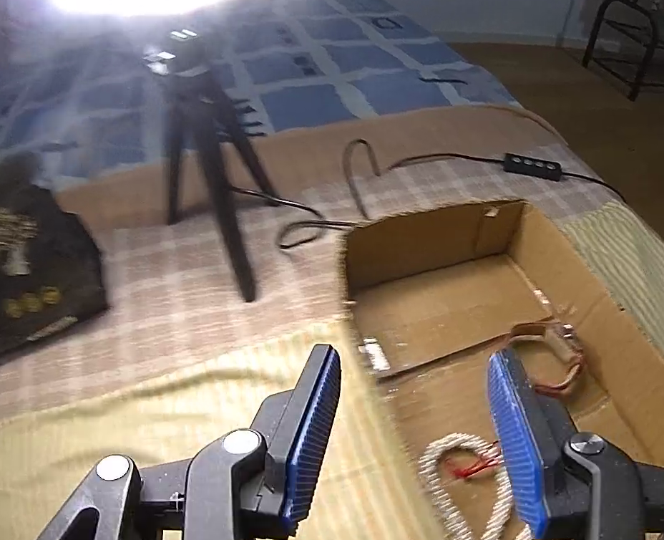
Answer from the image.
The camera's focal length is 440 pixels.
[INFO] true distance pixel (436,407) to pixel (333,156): 29.8cm
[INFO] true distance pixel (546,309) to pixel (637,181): 103.9cm
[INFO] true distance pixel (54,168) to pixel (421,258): 47.4cm
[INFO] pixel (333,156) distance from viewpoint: 47.1cm
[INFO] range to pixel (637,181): 103.3cm
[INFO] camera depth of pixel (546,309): 32.3cm
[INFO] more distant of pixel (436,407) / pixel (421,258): pixel (421,258)
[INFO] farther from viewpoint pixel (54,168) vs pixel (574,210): pixel (54,168)
